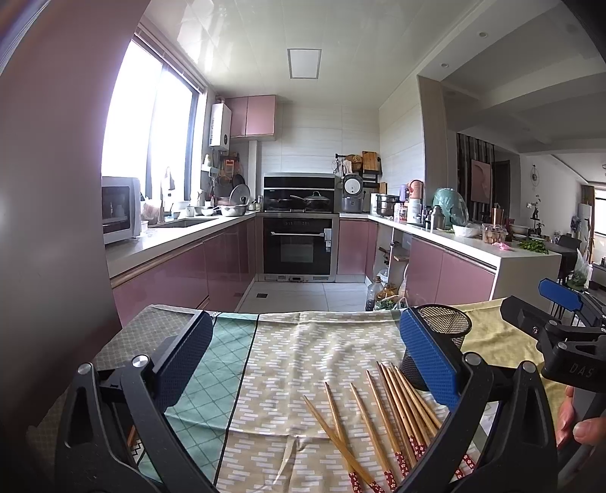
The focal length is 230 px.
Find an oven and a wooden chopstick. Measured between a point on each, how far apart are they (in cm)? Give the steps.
Oven: pixel (299, 244), depth ≈ 258.6 cm
Wooden chopstick: pixel (373, 435), depth ≈ 18.0 cm
Difference in the image plane ≈ 25.3 cm
Depth difference = 258.6 − 18.0 = 240.6 cm
Straight-line distance = √(difference in the image plane² + depth difference²) = √(25.3² + 240.6²) = 241.9 cm
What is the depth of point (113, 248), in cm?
60.2
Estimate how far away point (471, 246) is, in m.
0.817
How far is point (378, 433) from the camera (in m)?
0.186
